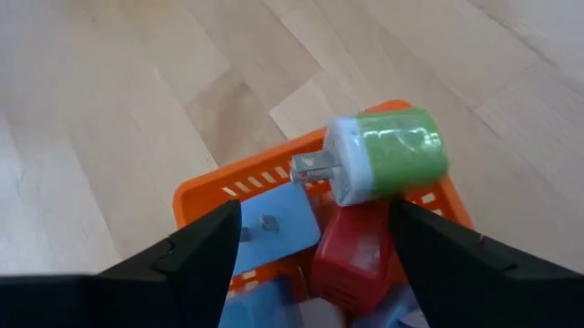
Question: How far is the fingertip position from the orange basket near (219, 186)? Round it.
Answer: The gap is 0.05 m.

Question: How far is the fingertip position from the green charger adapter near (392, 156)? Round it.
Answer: The gap is 0.03 m.

